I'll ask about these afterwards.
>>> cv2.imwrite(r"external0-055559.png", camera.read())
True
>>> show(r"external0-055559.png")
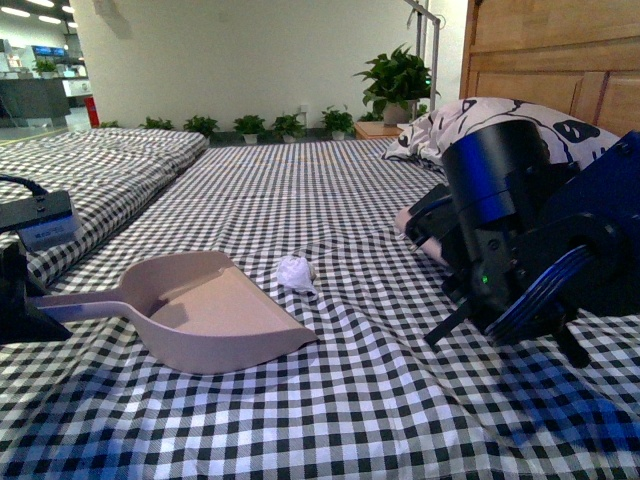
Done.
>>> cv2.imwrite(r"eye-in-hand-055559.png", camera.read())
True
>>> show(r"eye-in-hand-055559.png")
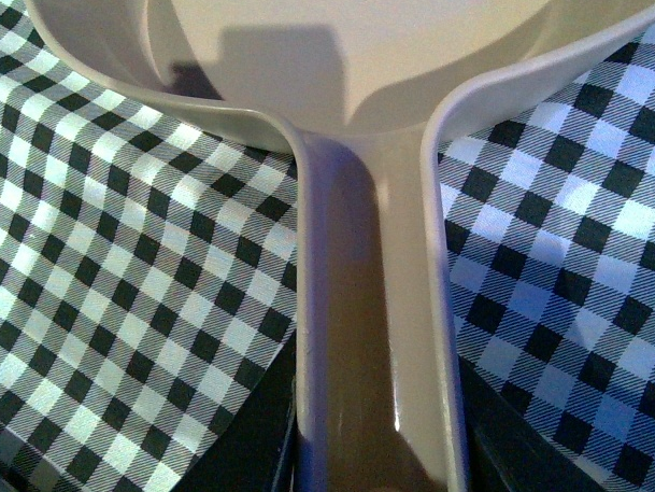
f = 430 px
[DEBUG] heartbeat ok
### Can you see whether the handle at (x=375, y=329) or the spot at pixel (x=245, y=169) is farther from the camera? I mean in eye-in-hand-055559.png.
The spot at pixel (x=245, y=169).

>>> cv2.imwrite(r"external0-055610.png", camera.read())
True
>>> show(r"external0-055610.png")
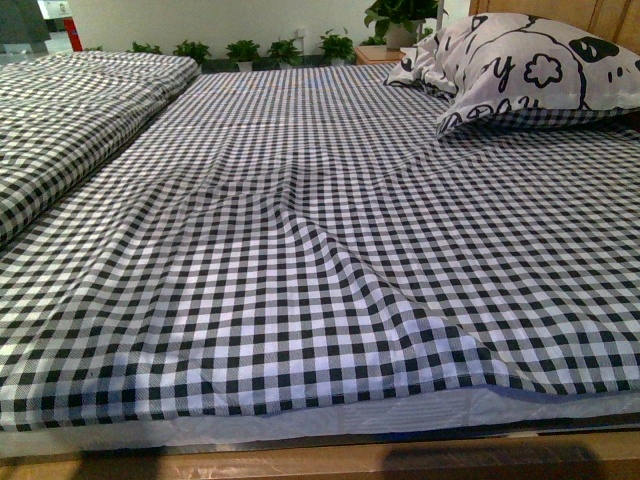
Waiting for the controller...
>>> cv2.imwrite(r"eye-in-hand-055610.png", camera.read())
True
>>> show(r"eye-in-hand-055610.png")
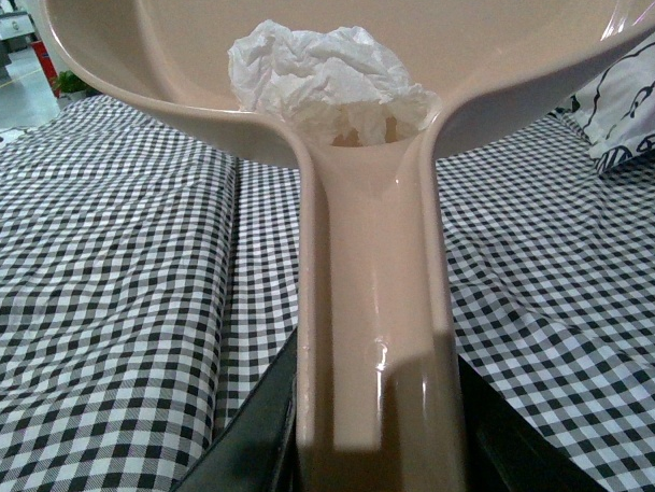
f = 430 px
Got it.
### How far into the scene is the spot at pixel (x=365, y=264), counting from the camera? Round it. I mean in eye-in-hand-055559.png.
10 cm.

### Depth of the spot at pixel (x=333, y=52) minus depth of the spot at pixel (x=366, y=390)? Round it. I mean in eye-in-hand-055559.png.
8 cm.

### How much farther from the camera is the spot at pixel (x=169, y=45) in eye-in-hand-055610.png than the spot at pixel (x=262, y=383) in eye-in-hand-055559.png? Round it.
11 cm.

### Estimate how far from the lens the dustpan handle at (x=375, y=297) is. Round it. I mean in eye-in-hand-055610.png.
9 cm.

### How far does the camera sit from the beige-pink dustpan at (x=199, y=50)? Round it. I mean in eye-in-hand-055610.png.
19 cm.

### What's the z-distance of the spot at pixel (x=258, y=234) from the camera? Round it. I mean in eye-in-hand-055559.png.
15 cm.

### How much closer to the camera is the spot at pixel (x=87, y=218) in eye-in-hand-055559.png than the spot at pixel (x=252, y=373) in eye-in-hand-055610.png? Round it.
28 cm.

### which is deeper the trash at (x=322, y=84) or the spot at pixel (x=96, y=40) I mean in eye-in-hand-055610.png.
The spot at pixel (x=96, y=40).

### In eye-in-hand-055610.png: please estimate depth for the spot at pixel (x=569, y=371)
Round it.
41 cm.

